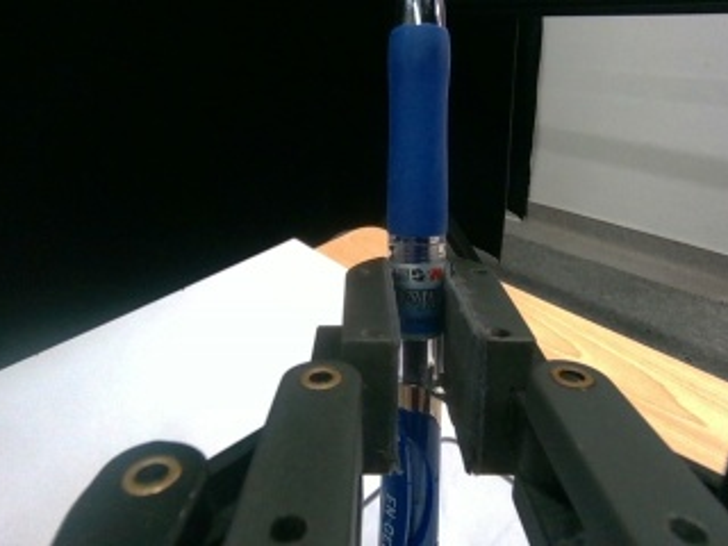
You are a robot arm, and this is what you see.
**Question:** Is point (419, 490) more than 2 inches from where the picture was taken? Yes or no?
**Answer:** Yes.

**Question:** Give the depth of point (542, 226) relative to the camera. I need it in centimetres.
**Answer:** 179.2 centimetres.

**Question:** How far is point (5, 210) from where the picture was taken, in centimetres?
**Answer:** 68.7 centimetres.

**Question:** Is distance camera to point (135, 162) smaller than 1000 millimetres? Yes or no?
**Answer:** Yes.

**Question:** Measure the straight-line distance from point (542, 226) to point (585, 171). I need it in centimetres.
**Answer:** 26.0 centimetres.

